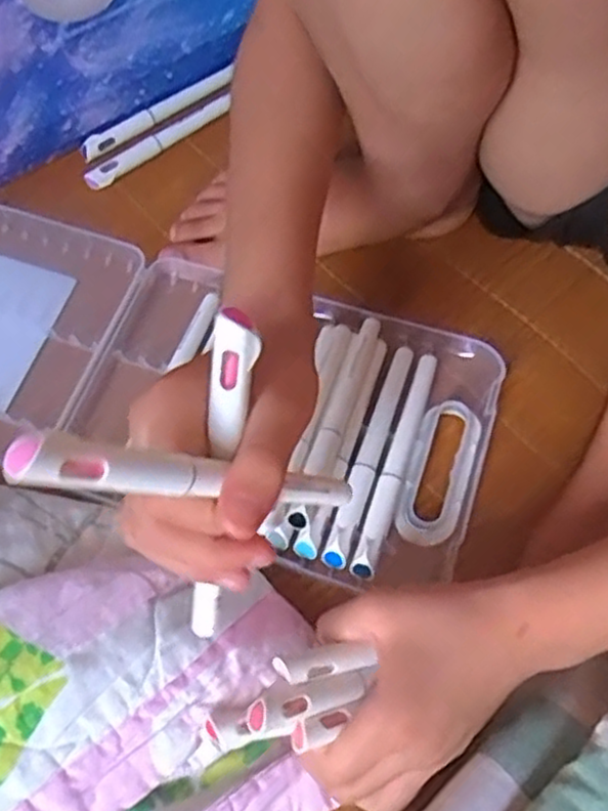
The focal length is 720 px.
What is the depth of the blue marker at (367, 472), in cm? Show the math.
Opposite edges: (407, 347), (332, 567)
Real span across the line of sight ≈ 12.2 cm
Span in pixels = √((407 − 332)² + (567 − 347)²) = 232 px
Distance from the camera = focal length × real span ÷ span in pixels = 720 × 12.2 ÷ 232 = 37.9 cm
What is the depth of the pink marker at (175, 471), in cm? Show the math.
Opposite edges: (2, 458), (351, 490)
Real span across the line of sight ≈ 10.3 cm
Span in pixels = √((351 − 2)² + (490 − 458)²) = 350 px
Distance from the camera = focal length × real span ÷ span in pixels = 720 × 10.3 ÷ 350 = 21.2 cm
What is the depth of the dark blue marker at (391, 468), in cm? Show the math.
Opposite edges: (431, 355), (361, 578)
Real span across the line of sight ≈ 12.2 cm
Span in pixels = √((431 − 361)² + (578 − 355)²) = 234 px
Distance from the camera = focal length × real span ÷ span in pixels = 720 × 12.2 ÷ 234 = 37.5 cm
